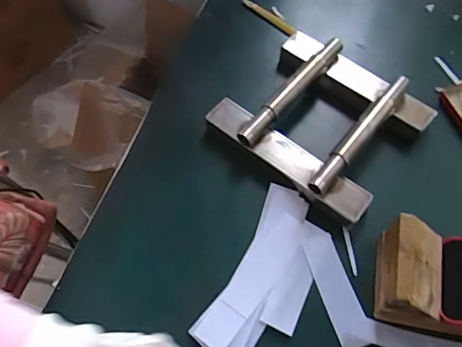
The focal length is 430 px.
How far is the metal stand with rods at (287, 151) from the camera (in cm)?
49.5
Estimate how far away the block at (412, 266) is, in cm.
39.7
